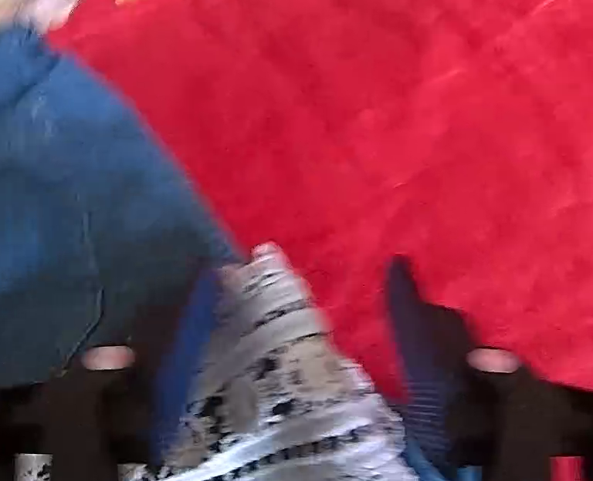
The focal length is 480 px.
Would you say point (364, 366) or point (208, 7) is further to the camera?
point (208, 7)

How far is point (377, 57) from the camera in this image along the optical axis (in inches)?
7.39

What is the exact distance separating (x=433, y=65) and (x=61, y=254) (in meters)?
0.164

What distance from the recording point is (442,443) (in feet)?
0.236

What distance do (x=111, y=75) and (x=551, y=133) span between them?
208 mm

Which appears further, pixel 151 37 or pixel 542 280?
pixel 151 37

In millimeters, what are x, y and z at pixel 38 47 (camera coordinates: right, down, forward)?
(-113, -79, 172)

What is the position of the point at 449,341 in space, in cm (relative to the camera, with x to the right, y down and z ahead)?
(2.9, 2.0, 8.7)

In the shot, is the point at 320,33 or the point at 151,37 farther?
the point at 151,37

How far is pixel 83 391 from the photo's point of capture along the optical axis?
0.233 feet

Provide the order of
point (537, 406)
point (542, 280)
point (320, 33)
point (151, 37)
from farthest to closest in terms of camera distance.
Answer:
point (151, 37) → point (320, 33) → point (542, 280) → point (537, 406)

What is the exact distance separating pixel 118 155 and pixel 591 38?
0.676 feet

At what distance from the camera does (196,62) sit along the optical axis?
0.701 feet

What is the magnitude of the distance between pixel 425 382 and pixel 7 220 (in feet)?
0.525

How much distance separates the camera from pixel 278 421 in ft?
0.337

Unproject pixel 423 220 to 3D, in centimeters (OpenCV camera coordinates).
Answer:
(4.3, -0.6, 15.9)

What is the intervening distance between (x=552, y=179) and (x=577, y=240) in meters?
0.025

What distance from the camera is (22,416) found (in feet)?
0.230

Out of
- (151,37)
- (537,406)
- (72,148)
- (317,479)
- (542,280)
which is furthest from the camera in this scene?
(151,37)

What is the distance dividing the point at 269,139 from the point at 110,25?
0.451 feet

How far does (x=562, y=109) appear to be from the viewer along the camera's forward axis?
0.161 m

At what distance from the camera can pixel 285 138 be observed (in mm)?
183

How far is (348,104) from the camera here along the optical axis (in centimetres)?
18.2
